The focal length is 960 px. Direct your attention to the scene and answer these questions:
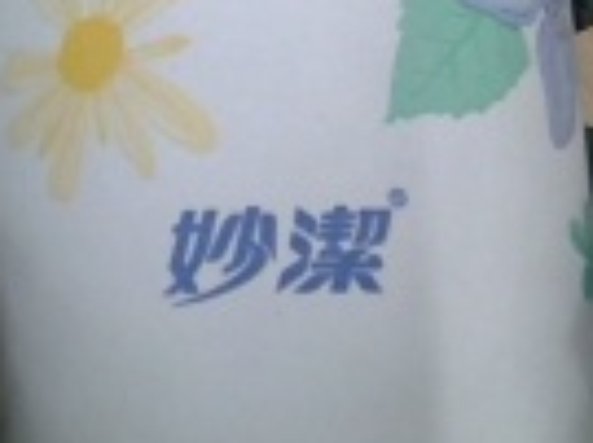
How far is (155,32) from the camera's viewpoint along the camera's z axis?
2.77 inches

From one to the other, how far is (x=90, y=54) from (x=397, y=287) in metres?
0.029

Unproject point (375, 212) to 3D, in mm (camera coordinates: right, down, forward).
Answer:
(5, -1, 71)

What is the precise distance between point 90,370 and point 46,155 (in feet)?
0.055

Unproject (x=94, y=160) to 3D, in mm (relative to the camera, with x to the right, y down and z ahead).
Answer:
(-15, -5, 71)

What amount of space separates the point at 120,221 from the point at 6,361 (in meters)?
0.016

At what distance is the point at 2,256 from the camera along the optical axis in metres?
0.076

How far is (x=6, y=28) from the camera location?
0.247 ft

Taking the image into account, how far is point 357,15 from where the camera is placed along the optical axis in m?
0.071

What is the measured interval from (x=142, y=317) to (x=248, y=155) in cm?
1.4

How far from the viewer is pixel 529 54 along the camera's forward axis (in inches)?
3.01

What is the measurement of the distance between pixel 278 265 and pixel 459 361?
0.049 feet

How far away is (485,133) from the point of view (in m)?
0.074

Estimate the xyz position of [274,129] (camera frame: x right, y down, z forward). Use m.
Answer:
(-0.002, -0.007, 0.070)

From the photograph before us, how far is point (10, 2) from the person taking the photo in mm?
75

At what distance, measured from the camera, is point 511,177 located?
0.075 metres

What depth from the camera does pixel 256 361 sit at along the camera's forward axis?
7.0 cm
